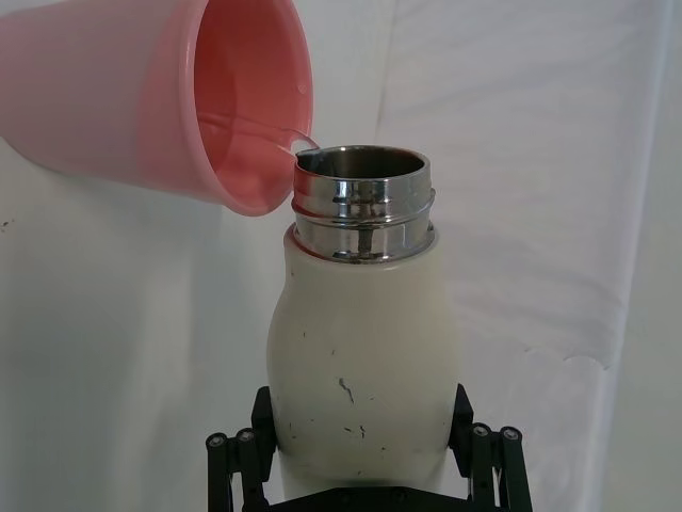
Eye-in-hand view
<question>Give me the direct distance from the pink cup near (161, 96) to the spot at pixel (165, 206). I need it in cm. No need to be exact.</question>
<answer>approx. 12 cm</answer>
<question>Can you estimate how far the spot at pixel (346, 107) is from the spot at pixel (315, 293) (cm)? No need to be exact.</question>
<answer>approx. 33 cm</answer>
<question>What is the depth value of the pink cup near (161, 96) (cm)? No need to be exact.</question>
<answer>approx. 9 cm</answer>
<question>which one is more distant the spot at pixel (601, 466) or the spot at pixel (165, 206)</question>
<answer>the spot at pixel (601, 466)</answer>
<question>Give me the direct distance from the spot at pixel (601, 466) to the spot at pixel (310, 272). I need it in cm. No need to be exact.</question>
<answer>approx. 46 cm</answer>
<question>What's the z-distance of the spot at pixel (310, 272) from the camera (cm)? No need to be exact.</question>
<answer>approx. 12 cm</answer>
